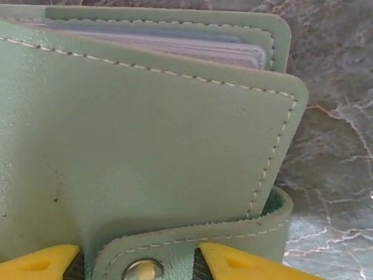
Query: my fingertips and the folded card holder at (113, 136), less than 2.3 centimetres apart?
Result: No.
